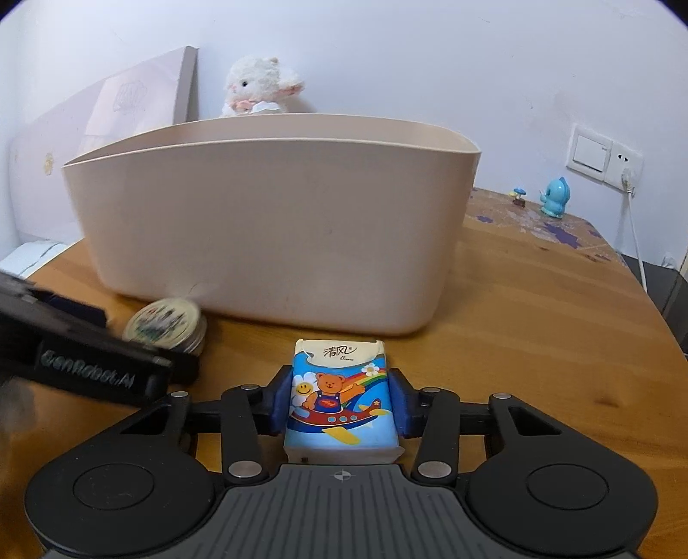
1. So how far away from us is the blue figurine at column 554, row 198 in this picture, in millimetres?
The blue figurine at column 554, row 198 sits about 433 millimetres away.
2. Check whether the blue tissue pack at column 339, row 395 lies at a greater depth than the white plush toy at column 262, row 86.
Nope.
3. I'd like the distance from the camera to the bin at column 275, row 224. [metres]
The depth is 0.149 metres.
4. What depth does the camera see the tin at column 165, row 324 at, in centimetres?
17.0 centimetres or so.
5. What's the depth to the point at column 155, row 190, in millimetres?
Somewhere near 142 millimetres.
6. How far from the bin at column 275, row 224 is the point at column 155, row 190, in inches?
My estimate is 2.8 inches.
